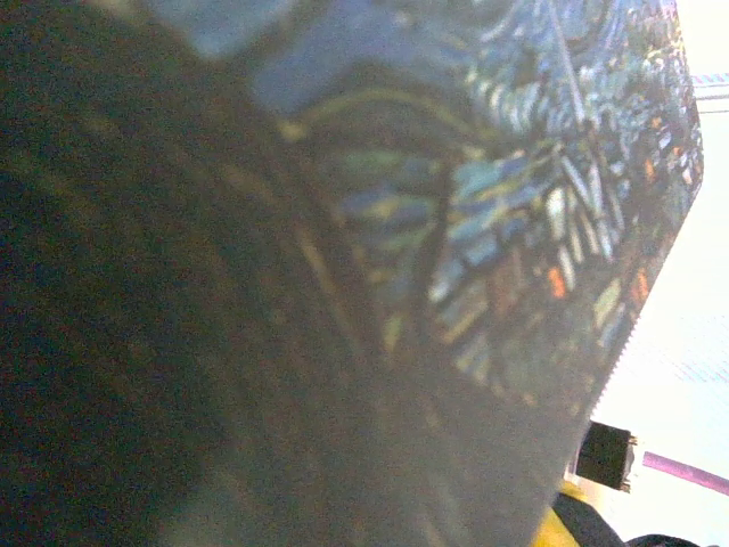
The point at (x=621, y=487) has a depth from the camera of 16.6 centimetres.
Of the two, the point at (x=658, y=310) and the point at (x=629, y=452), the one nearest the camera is the point at (x=629, y=452).
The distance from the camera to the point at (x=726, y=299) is 57.9 centimetres.
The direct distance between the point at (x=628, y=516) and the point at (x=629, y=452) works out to 51.2 centimetres.
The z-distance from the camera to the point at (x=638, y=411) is 57.5 centimetres.
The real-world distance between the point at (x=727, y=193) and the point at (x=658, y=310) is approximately 18.7 centimetres.
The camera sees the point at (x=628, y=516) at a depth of 55.7 centimetres.
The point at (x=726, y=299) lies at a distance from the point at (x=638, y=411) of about 18.7 centimetres.
